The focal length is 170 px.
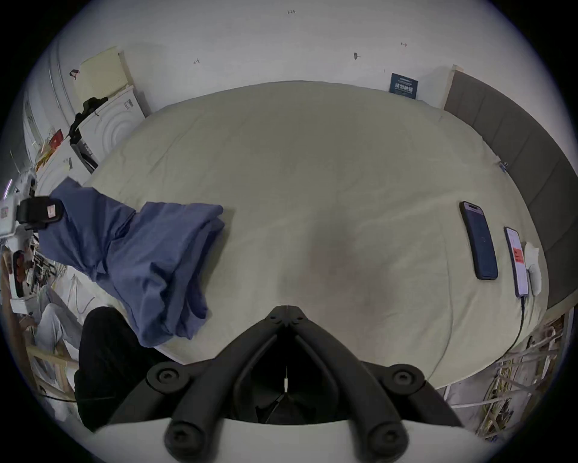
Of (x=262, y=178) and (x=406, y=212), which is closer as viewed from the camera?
(x=406, y=212)

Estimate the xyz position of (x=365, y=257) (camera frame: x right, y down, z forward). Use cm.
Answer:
(9.0, 3.0, 18.8)

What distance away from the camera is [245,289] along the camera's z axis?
18.3cm

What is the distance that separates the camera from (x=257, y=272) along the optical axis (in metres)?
0.191

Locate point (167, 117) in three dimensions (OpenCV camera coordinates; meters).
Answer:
(-0.636, -0.597, 0.612)

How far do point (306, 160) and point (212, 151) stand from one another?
0.667ft

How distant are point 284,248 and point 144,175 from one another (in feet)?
1.366

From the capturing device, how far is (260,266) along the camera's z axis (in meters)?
0.195

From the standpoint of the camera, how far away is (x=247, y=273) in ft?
0.628

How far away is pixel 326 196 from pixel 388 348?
0.208 m

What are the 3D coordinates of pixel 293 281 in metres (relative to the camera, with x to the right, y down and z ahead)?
(0.004, 0.055, 0.184)

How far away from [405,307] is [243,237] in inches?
8.48

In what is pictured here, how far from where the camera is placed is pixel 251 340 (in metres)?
0.063

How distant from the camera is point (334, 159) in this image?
274 mm

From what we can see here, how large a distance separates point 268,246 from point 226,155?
220mm

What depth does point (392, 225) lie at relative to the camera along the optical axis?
0.204 metres

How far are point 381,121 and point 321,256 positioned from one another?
0.417 metres

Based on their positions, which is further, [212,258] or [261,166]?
[261,166]

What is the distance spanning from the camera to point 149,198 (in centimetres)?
27.4

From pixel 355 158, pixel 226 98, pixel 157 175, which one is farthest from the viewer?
pixel 226 98

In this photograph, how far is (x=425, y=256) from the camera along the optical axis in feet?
0.585

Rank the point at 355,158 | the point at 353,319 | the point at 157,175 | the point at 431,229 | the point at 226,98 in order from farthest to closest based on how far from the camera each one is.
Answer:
the point at 226,98 > the point at 157,175 > the point at 355,158 > the point at 431,229 > the point at 353,319

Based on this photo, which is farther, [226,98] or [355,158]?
[226,98]
